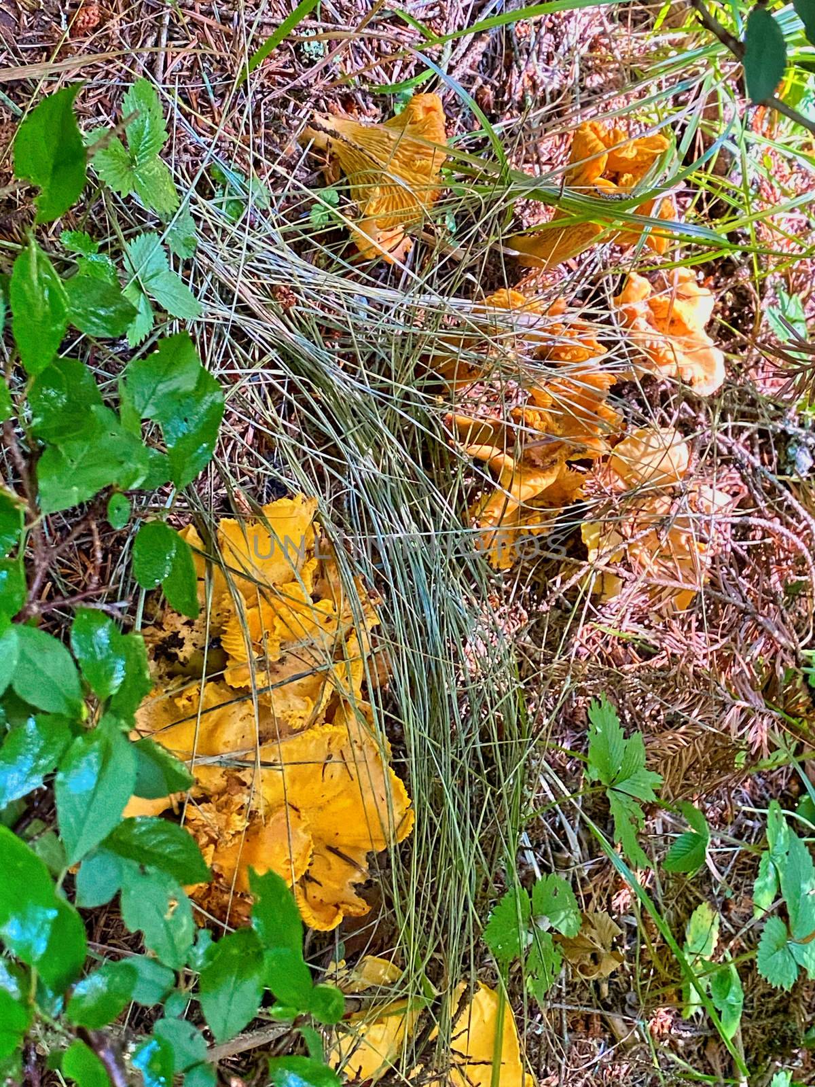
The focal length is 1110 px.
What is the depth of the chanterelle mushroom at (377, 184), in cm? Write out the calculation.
Edges: (400, 113), (400, 261)
Physical span ≈ 5.7 cm
Span in the image = 261 - 113 = 148 px
Depth = focal length × physical span / span in the image = 1110 × 5.7 / 148 = 42.8 cm
